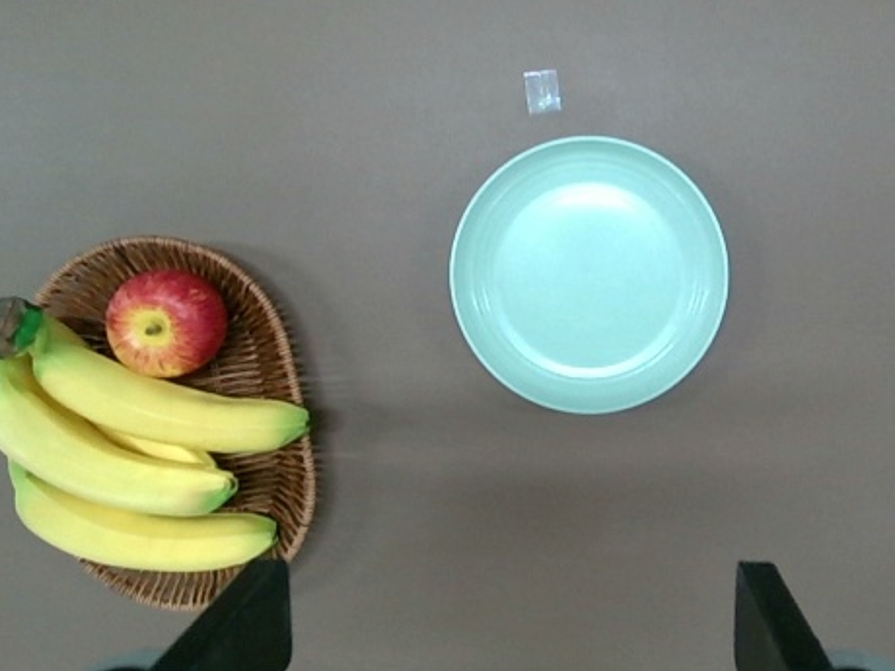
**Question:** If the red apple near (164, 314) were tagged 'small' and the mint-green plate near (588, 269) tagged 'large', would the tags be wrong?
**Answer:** no

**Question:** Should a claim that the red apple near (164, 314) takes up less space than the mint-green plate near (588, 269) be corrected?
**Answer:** no

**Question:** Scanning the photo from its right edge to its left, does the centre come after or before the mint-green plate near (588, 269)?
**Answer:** after

